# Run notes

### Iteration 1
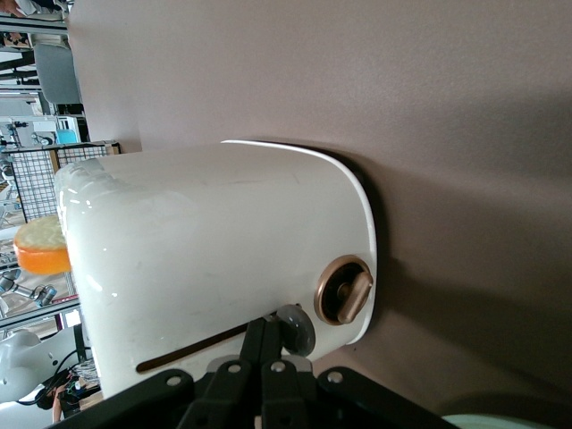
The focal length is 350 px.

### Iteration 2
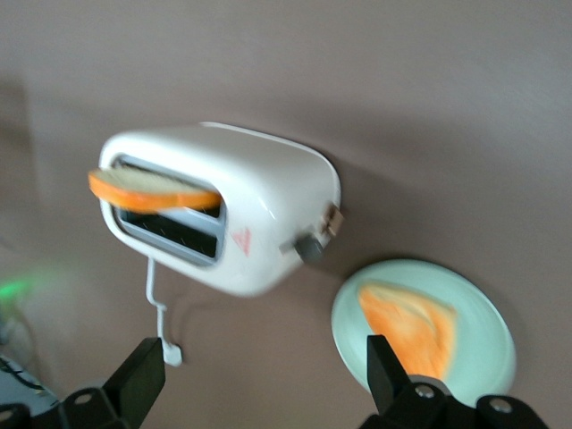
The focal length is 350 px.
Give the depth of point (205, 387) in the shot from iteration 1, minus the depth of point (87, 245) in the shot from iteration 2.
-0.571m.

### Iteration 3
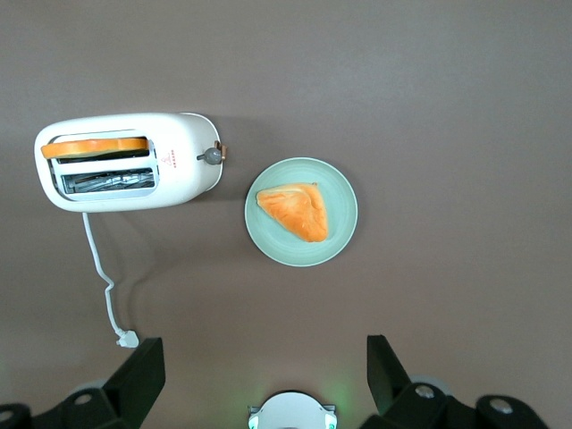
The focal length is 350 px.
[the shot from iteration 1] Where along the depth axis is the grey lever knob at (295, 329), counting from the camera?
0.153m.
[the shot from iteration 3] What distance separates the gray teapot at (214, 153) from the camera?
0.479m.
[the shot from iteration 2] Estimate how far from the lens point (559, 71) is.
0.303m.
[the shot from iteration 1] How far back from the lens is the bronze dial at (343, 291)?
0.183m.
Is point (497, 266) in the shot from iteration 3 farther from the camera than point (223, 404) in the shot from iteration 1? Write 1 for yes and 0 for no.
1
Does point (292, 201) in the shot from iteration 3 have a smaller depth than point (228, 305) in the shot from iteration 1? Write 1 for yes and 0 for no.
0
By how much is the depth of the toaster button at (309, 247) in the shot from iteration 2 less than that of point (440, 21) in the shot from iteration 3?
0.241m.
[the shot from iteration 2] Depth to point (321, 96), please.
0.400m.
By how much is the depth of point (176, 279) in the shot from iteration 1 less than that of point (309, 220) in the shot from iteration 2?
0.197m.
